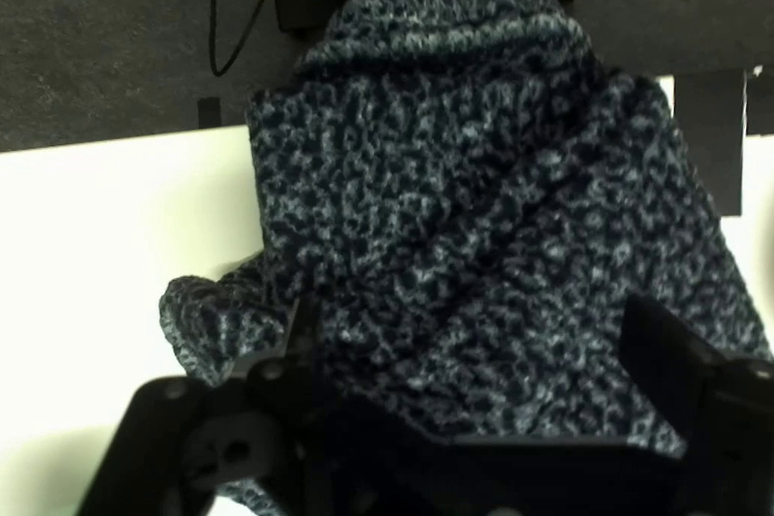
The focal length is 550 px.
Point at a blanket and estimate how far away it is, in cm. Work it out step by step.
Position in the image: (466, 162)
Endpoints: (253, 161), (736, 267)
Size in pixels = √((736 - 253)² + (267 - 161)²) = 494 px
True size ≈ 26.8 cm
Distance from the camera = focal length · true size / size in pixels = 550 · 26.8 / 494 = 29.8 cm
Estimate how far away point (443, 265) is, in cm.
28.7
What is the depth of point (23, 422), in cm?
45.8
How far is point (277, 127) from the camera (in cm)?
31.1
